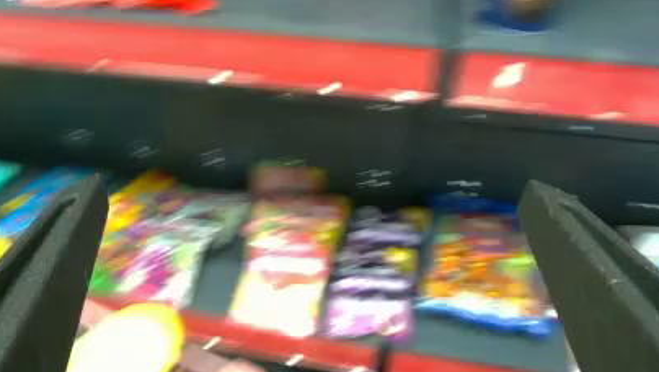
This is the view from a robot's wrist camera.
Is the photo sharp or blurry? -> The photo is blurry, with the shelves and items on them out of focus.
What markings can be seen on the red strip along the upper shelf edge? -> Small white marks
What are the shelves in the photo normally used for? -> They are used to hold and display items.
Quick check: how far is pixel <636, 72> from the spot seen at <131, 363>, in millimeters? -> 413 mm
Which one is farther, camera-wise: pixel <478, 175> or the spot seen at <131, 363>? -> pixel <478, 175>
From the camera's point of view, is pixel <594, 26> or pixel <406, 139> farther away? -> pixel <406, 139>
